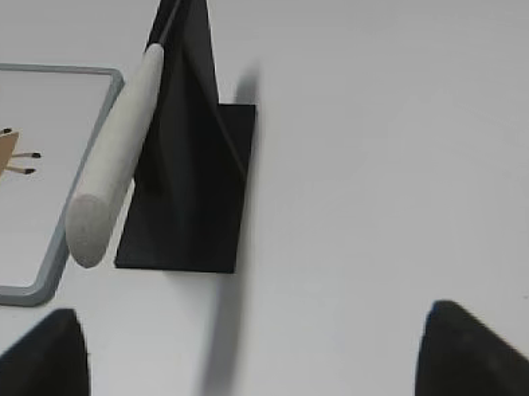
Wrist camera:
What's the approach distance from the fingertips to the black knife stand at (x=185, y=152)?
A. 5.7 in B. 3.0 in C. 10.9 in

C.

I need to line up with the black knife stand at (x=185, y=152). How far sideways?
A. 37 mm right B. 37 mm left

B.

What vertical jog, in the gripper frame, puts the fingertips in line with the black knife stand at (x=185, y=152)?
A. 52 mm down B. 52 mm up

A.

